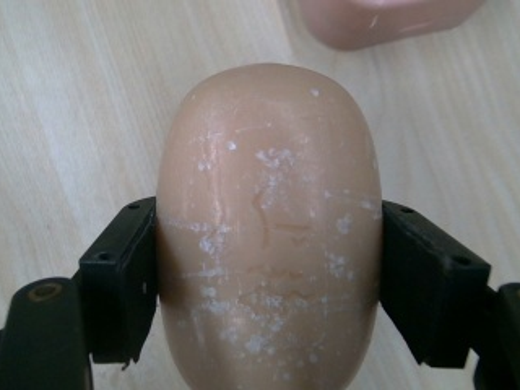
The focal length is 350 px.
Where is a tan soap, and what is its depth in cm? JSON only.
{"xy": [270, 190], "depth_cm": 7.1}
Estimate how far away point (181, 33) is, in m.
0.16
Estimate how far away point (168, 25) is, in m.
0.16
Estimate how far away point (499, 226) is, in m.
0.17
